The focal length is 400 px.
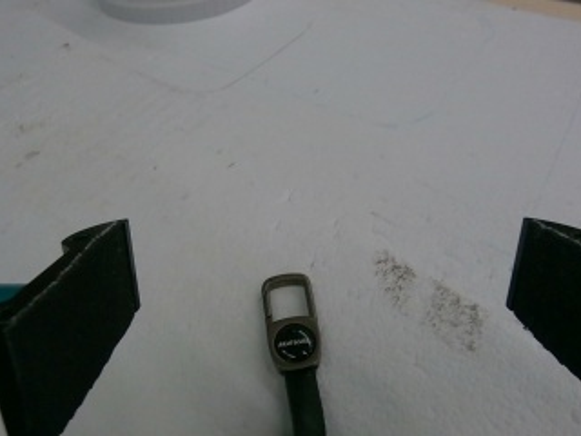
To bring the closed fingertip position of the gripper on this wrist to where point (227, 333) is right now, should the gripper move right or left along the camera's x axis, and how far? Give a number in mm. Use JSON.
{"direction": "left", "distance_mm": 31}

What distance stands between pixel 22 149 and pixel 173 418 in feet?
0.656

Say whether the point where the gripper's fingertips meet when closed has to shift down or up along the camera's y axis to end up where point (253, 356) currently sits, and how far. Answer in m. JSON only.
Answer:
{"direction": "down", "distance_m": 0.047}

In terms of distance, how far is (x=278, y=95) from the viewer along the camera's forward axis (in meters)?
0.271

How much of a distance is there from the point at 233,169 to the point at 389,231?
0.093 meters

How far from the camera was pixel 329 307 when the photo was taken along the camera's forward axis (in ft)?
0.552

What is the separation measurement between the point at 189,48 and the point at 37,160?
15.1cm

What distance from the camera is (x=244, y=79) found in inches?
11.26

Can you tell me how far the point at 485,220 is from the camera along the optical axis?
0.644ft

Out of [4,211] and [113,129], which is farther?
[113,129]

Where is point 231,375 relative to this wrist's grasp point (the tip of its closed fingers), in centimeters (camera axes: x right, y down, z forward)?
(-2.8, 5.3, 4.0)

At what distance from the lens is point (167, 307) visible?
171mm

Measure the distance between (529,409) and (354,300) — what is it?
0.072m

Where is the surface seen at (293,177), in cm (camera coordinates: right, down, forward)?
(0.1, -2.3, 22.0)

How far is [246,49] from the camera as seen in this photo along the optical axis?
0.313 meters

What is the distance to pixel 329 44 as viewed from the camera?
0.314 metres

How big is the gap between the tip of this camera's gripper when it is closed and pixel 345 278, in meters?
0.070

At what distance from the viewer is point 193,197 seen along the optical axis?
8.35 inches

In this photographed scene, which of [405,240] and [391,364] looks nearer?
[391,364]

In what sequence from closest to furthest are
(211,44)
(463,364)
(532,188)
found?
(463,364), (532,188), (211,44)

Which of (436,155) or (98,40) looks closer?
(436,155)

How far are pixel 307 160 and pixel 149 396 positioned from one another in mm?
144

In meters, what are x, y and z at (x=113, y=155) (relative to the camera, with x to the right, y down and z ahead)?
(-0.108, -0.038, 0.237)

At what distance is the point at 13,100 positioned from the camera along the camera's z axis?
27.7 cm

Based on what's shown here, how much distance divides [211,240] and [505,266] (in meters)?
0.137

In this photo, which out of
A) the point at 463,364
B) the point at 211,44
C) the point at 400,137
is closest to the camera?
the point at 463,364

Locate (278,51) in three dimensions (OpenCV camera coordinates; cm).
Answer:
(-0.9, -13.0, 30.9)
